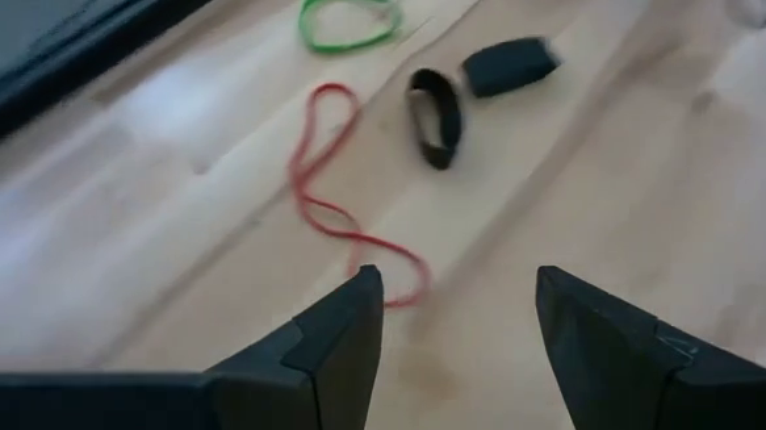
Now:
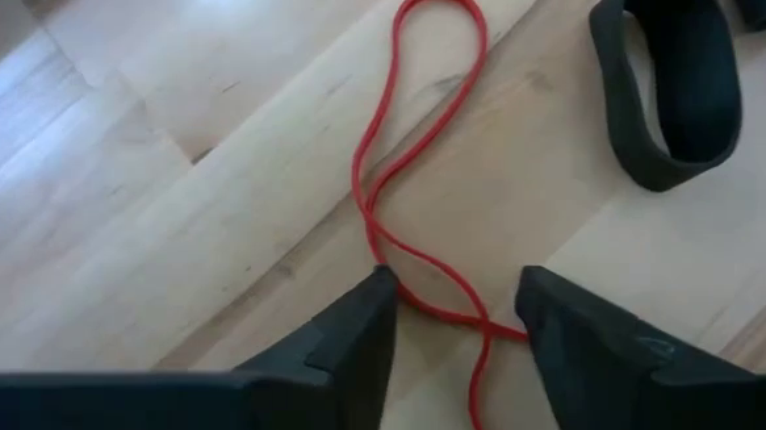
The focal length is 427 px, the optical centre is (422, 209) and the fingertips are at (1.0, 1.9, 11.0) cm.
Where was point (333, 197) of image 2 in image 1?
[278, 185]
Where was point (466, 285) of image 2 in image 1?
[351, 218]
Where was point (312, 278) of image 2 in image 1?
[270, 225]
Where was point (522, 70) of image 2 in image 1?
[374, 121]
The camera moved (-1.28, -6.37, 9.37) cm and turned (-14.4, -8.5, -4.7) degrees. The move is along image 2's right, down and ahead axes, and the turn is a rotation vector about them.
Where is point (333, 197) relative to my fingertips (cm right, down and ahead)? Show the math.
Same point in image 1: (278, 185)
Lens distortion: small
Without the rotation = (278, 185) rotated by (14.4, 8.5, 4.7) degrees = (348, 67)
Shift in y = 67 - 197 = -130 px
Pixels from centre = 67 - 209 = -142 px
Depth = (focal length * move down - pixels from centre * move ahead) / shift = (427 * (-6.37) - (-142) * 9.37) / (-130) = (-2719.99 - (-1330.54)) / (-130) = -1389.45 / (-130) = 10.7 cm
Right of the camera = (x - centre x) * depth / focal length = (333 - 422) * 10.7 / 427 = -2.2 cm
Down from the camera = (y - centre y) * depth / focal length = (197 - 209) * 10.7 / 427 = -0.3 cm
From the fingertips = (right, down, depth) - fingertips = (-2.2, -0.3, 10.7) - (1.0, 1.9, 11.0) = (-3.2, -2.2, -0.3) cm
If I closed now, would that point be between the fingertips? no
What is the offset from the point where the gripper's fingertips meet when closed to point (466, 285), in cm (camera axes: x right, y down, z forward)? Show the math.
Same point in image 1: (351, 218)
Lens distortion: small
Without the rotation = (351, 218) rotated by (14.4, 8.5, 4.7) degrees = (418, 106)
Shift in y = 106 - 285 = -179 px
Pixels from centre = 106 - 209 = -103 px
Depth = (focal length * move down - pixels from centre * move ahead) / shift = (427 * (-6.37) - (-103) * 9.37) / (-179) = (-2719.99 - (-965.11)) / (-179) = -1754.88 / (-179) = 9.8 cm
Right of the camera = (x - centre x) * depth / focal length = (466 - 422) * 9.8 / 427 = 1.0 cm
Down from the camera = (y - centre y) * depth / focal length = (285 - 209) * 9.8 / 427 = 1.7 cm
From the fingertips = (right, down, depth) - fingertips = (1.0, 1.7, 9.8) - (1.0, 1.9, 11.0) = (0.0, -0.2, -1.2) cm
If I closed now, would that point be between the fingertips? yes
